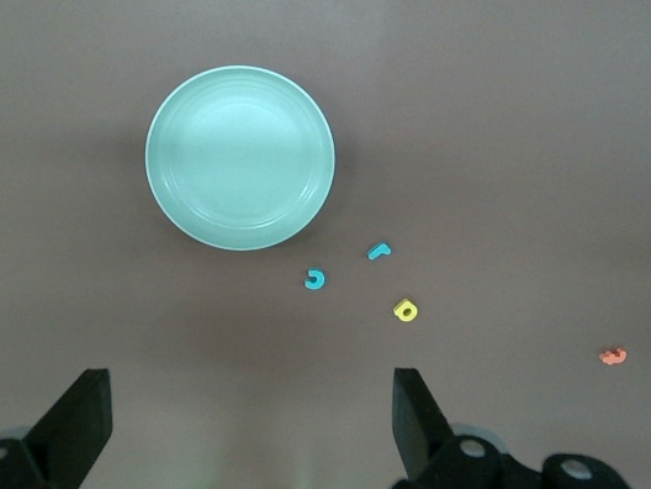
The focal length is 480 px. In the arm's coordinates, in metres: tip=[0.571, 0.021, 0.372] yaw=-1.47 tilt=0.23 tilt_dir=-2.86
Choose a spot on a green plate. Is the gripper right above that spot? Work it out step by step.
Green plate: at (239, 146)
Spot straight below the gripper: (258, 149)
Gap right in the picture ≈ -0.021 m
Gap up in the picture ≈ 0.004 m
Picture right, in the arm's axes = (cos(yaw), sin(yaw)) = (cos(-1.47), sin(-1.47)) = (0.101, -0.995)
Picture up, in the arm's axes = (-sin(yaw), cos(yaw)) = (0.995, 0.101)
Move = gap right × picture right + gap up × picture up = -0.021 × (0.101, -0.995) + 0.004 × (0.995, 0.101) = (0.002, 0.021) m
Goal = tip + move = (0.571, 0.021) + (0.002, 0.021) = (0.573, 0.042) m
Distance to move = √(0.002² + 0.021²) = 0.021 m
Lined up (within 0.02 m)? 0.021 ≥ 0.02, so no
